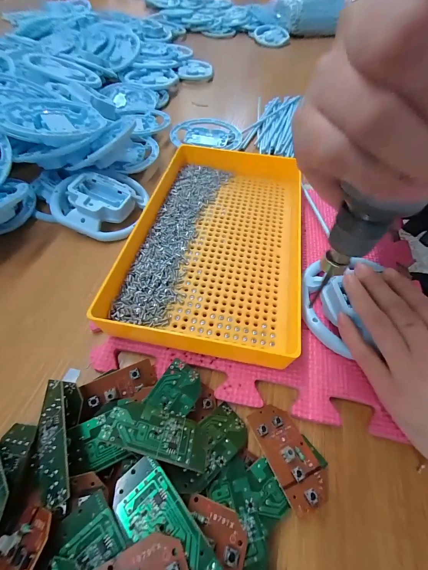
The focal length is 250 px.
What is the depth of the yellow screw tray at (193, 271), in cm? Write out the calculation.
Opposite edges: (190, 145), (191, 352)
True size ~ 20.5 cm
Size in the image = sqrt((191 - 190)**2 + (352 - 145)**2) = 207 px
Depth = focal length * true size / size in the image = 250 * 20.5 / 207 = 24.8 cm
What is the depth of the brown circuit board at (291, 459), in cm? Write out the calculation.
Opposite edges: (264, 405), (317, 507)
True size ~ 7.5 cm
Size in the image = sqrt((317 - 264)**2 + (507 - 405)**2) = 115 px
Depth = focal length * true size / size in the image = 250 * 7.5 / 115 = 16.3 cm
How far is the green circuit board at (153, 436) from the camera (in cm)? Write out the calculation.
Opposite edges: (105, 416), (207, 448)
True size ~ 6.3 cm
Size in the image = sqrt((207 - 105)**2 + (448 - 416)**2) = 107 px
Depth = focal length * true size / size in the image = 250 * 6.3 / 107 = 14.7 cm
